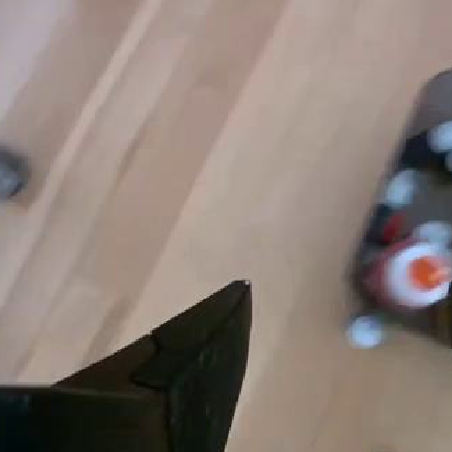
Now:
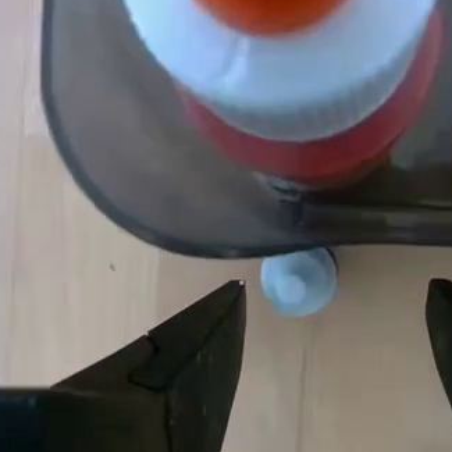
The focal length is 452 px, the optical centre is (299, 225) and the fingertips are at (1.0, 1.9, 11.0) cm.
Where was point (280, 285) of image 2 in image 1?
[357, 333]
